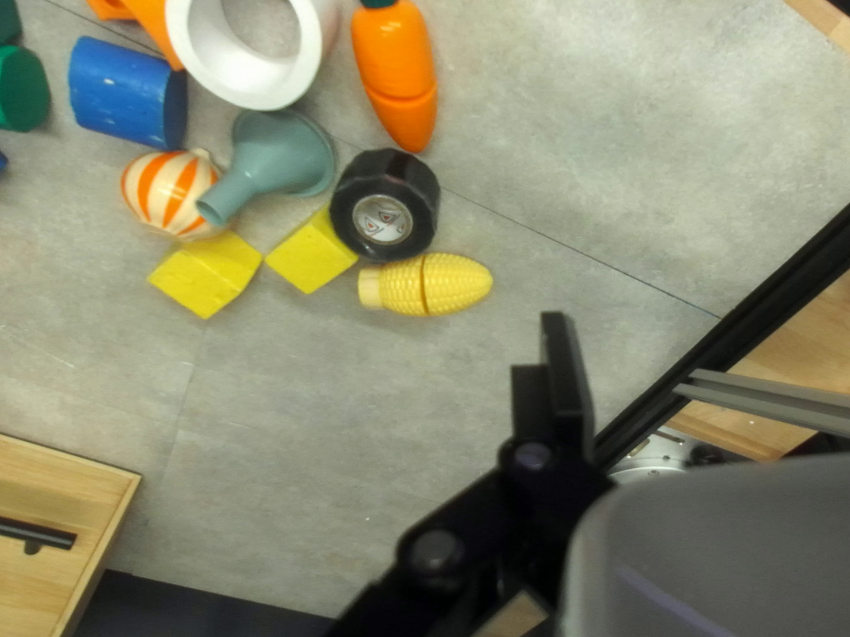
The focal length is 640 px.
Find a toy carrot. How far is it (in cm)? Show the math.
Position in the image: (387, 25)
Edge pixels: (362, 82), (433, 66)
Apparent size = sqrt((433 - 362)**2 + (82 - 66)**2) = 73 px
Real size ~ 3.3 cm
Depth = focal length * real size / apparent size = 640 * 3.3 / 73 = 28.9 cm
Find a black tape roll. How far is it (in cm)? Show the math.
Position in the image: (387, 193)
Edge pixels: (369, 257), (404, 152)
Apparent size = sqrt((404 - 369)**2 + (257 - 152)**2) = 111 px
Real size ~ 6.1 cm
Depth = focal length * real size / apparent size = 640 * 6.1 / 111 = 35.2 cm
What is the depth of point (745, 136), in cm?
33.2
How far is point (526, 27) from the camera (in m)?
0.298
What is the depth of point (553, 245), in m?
0.385
